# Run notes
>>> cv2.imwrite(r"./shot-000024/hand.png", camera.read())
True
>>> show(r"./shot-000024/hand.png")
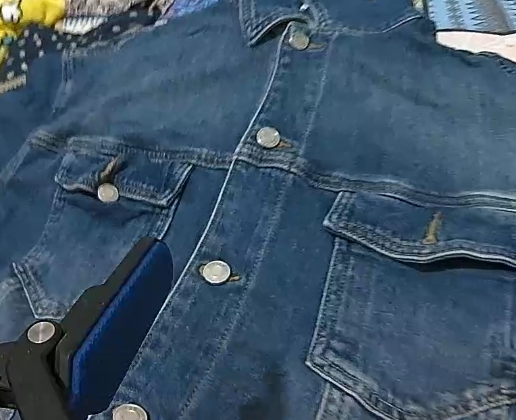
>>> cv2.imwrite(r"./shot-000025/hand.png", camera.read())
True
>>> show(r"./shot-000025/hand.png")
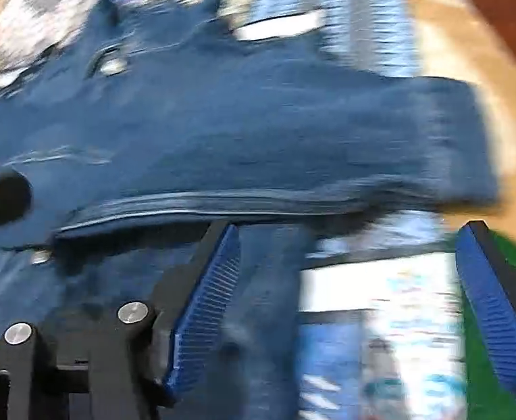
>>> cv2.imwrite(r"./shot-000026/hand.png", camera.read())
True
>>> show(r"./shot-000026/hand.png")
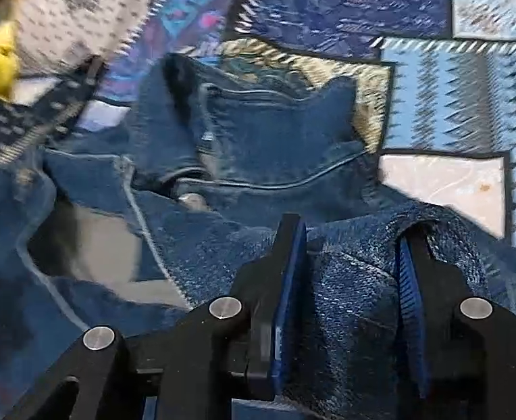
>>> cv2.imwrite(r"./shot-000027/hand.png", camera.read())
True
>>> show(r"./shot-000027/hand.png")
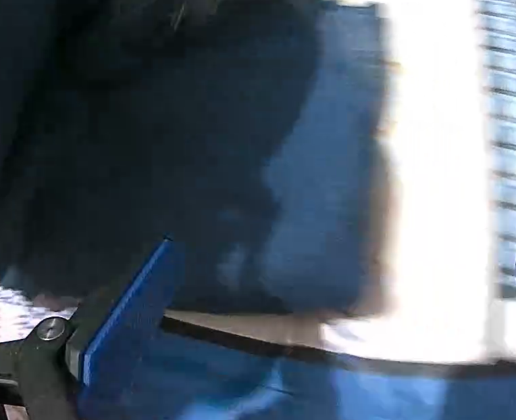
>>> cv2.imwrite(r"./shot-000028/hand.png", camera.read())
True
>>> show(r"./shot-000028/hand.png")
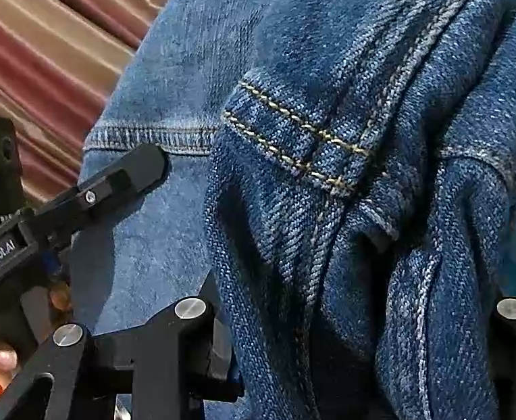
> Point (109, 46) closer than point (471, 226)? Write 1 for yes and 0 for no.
0
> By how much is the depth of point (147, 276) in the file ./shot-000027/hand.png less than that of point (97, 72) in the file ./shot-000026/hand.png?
39.7 cm
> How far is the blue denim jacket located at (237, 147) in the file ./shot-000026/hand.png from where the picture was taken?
about 30.1 cm
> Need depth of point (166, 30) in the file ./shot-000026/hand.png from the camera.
about 44.7 cm
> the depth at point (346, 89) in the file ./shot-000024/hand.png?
about 30.1 cm
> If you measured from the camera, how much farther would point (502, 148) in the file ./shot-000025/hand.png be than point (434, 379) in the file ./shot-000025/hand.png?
about 5.4 cm
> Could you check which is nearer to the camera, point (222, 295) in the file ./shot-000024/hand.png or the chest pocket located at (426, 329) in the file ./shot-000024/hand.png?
the chest pocket located at (426, 329) in the file ./shot-000024/hand.png
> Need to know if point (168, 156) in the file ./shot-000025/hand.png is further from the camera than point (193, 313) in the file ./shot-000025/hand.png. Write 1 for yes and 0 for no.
1
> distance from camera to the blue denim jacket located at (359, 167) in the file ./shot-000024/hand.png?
about 26.9 cm
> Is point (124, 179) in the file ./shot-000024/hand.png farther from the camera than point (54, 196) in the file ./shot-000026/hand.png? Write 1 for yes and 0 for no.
0
